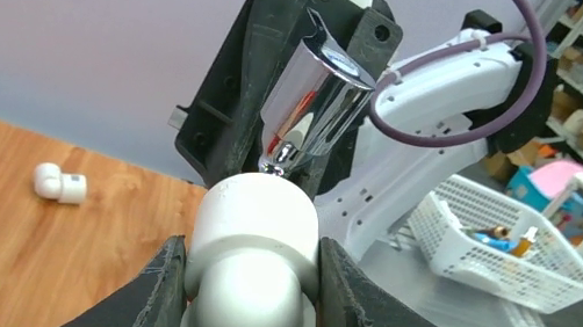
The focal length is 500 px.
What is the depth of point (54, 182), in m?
0.621
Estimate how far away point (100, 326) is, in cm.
8.3
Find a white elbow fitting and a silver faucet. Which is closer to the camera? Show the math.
White elbow fitting: at (251, 271), depth ≈ 12.1 cm
Silver faucet: at (316, 102), depth ≈ 15.9 cm
Depths: 12.1 < 15.9
Closer: white elbow fitting
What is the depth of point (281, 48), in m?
0.212
